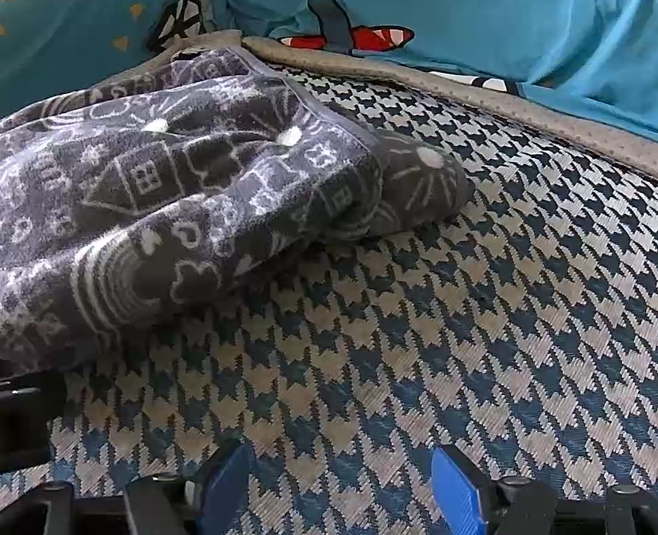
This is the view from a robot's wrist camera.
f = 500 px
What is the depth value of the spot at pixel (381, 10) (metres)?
0.429 m

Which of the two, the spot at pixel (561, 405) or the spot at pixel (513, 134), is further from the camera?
the spot at pixel (513, 134)

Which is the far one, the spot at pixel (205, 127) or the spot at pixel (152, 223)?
the spot at pixel (205, 127)

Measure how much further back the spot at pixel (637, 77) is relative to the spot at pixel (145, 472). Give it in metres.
0.120 m

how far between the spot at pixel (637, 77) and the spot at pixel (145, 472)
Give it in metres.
0.410 m

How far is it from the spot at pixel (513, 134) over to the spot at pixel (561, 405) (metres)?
0.223 m

